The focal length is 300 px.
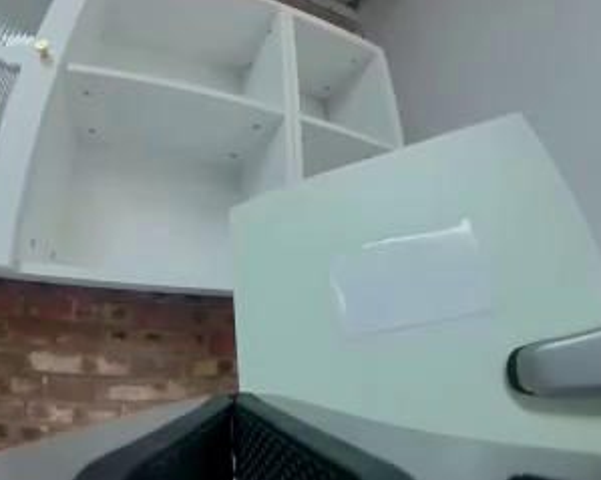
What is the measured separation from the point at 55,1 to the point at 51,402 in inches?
31.83

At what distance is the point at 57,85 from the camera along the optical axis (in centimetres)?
33.7

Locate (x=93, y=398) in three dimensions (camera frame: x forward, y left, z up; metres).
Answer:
(0.522, 0.445, -0.359)

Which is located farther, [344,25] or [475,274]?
[344,25]

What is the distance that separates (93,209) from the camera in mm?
542

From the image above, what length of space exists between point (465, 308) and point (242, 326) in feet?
0.475

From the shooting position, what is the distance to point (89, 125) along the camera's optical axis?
494 millimetres

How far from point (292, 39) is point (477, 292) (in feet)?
2.148

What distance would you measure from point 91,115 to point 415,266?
597 millimetres

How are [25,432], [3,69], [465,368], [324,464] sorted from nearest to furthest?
[324,464]
[465,368]
[3,69]
[25,432]

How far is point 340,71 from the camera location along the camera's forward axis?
2.717 ft

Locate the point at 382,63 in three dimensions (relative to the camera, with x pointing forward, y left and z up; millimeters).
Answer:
(776, -238, 477)

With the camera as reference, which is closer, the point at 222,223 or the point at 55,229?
the point at 55,229

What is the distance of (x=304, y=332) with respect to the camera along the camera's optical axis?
0.195 meters

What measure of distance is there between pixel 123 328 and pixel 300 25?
32.94 inches

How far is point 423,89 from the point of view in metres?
1.082

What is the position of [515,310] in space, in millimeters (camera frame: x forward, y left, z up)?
(158, -122, -38)

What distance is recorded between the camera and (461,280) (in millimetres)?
175

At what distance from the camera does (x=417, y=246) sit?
0.190 meters

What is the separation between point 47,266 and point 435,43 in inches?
53.73

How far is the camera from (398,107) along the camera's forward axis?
3.844ft

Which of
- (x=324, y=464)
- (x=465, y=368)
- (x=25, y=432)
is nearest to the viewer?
(x=324, y=464)
